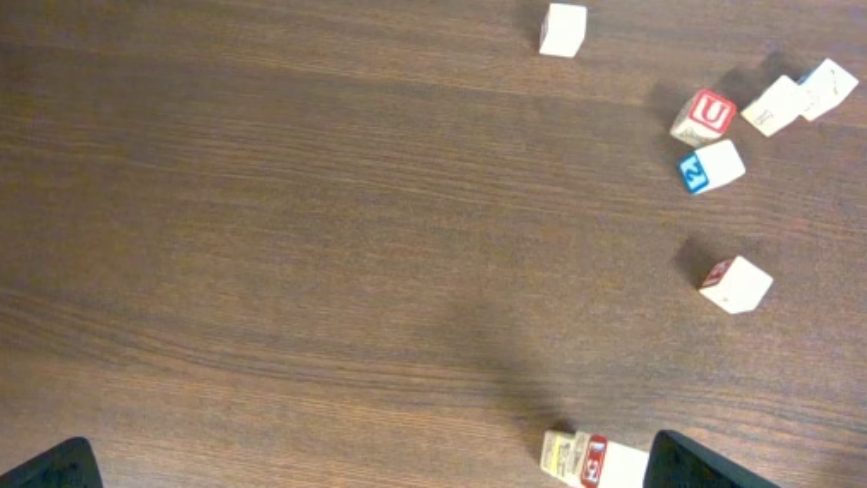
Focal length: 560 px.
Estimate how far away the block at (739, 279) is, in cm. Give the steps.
Physical span ≈ 4.1 cm
Edge pixels: (720, 307), (752, 262)
Span in pixels = sqrt((752 - 720)^2 + (307 - 262)^2) = 55 px
Depth = focal length * physical span / span in pixels = 560 * 4.1 / 55 = 41.7 cm
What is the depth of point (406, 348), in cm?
44.5
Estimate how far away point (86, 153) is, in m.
0.487
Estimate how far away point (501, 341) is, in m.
0.444
